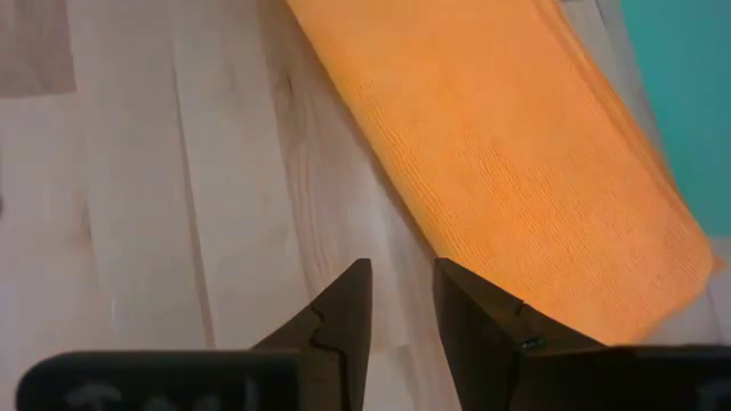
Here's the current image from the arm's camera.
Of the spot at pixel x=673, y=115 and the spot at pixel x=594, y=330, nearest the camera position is the spot at pixel x=594, y=330.
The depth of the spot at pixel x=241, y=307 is 16.6 cm.
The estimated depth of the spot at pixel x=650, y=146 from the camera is 21.7 cm.
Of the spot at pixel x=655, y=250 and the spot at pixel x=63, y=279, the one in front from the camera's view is the spot at pixel x=63, y=279.
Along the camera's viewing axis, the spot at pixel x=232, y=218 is 17.1 cm out.
